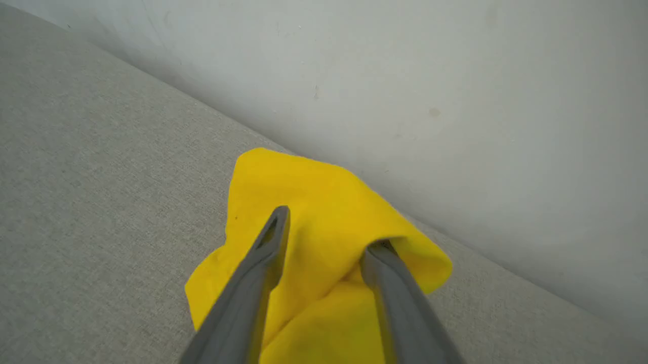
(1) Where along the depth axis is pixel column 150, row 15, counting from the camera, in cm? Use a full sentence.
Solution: The camera is separated from pixel column 150, row 15 by 29.7 cm.
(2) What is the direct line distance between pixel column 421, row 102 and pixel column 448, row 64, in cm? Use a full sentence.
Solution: A straight line from pixel column 421, row 102 to pixel column 448, row 64 would be 3.8 cm long.
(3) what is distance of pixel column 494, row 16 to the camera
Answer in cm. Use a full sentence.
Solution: Pixel column 494, row 16 is at a depth of 14.8 cm.
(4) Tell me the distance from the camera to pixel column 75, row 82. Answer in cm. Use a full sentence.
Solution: The depth of pixel column 75, row 82 is 24.5 cm.
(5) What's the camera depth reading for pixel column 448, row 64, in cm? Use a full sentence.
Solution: The scene depth at pixel column 448, row 64 is 18.2 cm.
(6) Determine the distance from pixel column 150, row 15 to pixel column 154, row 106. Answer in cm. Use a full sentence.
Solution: From pixel column 150, row 15 to pixel column 154, row 106 it is 14.5 cm.
